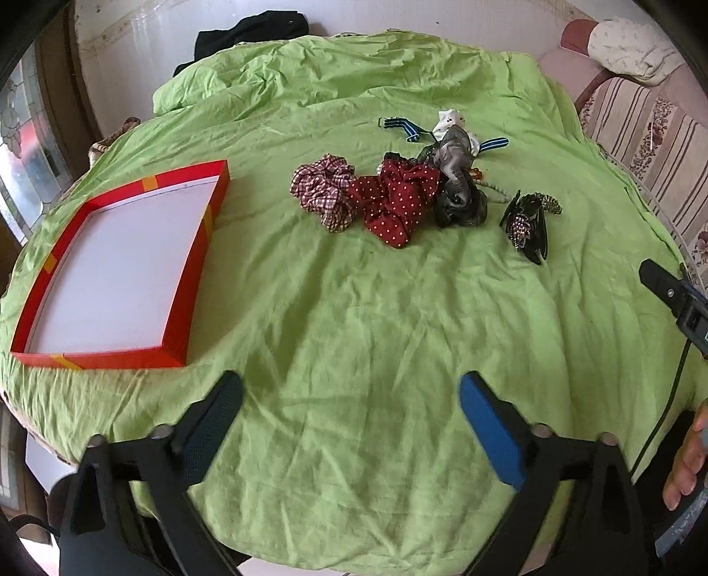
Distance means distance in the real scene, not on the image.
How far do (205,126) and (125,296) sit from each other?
0.437 metres

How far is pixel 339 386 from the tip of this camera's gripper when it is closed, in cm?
3.0

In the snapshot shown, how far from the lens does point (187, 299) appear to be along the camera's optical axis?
17.2cm

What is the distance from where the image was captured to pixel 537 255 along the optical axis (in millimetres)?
221

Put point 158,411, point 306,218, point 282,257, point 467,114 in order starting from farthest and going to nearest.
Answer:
point 467,114, point 306,218, point 282,257, point 158,411

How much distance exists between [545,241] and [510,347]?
136 millimetres

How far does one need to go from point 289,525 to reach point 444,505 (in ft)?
0.287

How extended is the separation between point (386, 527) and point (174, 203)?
370 mm

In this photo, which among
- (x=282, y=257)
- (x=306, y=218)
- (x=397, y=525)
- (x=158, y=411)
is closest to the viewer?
(x=397, y=525)

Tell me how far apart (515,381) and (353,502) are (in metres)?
0.125

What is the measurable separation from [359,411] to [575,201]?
426mm

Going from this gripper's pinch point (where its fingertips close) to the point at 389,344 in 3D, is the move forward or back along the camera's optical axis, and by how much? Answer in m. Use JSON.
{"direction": "forward", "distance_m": 0.039}

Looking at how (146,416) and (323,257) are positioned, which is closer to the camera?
(146,416)

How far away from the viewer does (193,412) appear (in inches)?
2.83

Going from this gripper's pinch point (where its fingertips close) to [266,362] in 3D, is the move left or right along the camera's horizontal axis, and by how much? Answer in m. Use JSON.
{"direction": "left", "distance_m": 0.052}

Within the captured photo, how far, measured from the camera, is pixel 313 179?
0.238m

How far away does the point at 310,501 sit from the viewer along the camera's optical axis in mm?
116

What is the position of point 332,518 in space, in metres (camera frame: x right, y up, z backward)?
(-0.011, -0.121, -0.111)

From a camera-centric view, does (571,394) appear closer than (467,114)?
Yes

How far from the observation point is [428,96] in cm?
45.2

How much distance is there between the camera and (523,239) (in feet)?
0.725

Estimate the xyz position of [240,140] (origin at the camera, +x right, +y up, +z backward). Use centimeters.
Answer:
(-19.0, 26.5, -38.0)

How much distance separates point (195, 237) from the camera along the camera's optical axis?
189 mm

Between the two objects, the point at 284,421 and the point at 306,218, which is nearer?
the point at 284,421

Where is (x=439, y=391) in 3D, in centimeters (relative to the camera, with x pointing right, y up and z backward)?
(5.2, -5.7, -15.2)

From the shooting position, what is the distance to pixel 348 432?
0.138 meters

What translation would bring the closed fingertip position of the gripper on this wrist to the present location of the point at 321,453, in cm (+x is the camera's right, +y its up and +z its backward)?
(-1.7, -5.2, -0.1)
